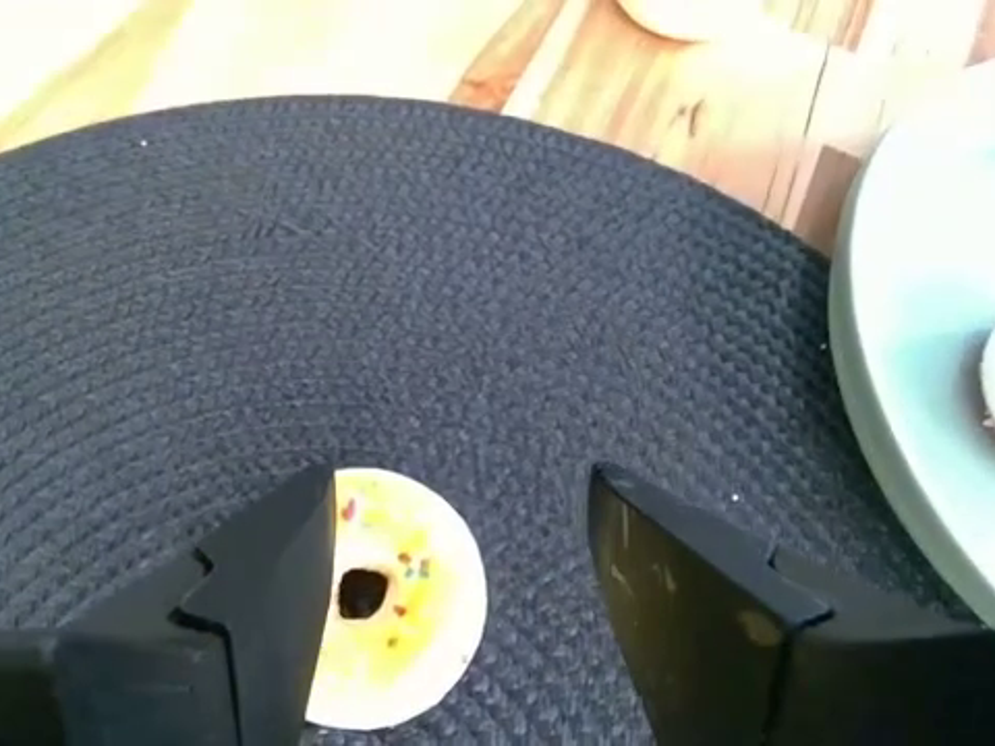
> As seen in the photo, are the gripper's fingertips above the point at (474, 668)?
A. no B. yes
B
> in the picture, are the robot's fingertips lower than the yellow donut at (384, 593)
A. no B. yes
A
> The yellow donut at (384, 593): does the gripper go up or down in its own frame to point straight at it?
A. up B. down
B
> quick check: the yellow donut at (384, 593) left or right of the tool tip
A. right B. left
B
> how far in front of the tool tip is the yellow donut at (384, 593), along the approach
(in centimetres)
1.1 centimetres
